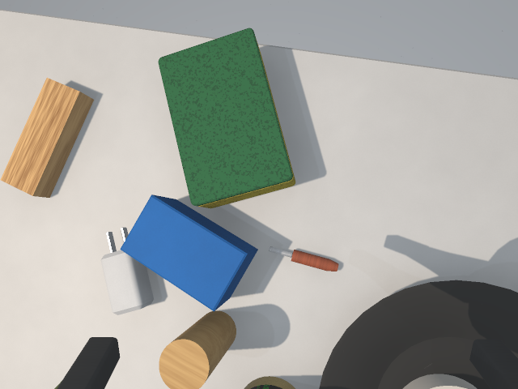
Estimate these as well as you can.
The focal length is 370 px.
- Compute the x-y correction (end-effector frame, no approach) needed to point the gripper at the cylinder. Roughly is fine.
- Adjust 5 cm to the left and 8 cm down.
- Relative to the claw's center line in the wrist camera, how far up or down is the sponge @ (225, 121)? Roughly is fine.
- Offset is 4 cm up.
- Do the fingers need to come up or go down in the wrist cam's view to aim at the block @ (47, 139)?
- It has to go up to point at the block @ (47, 139).
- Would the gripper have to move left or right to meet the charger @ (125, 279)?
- Left, I think.
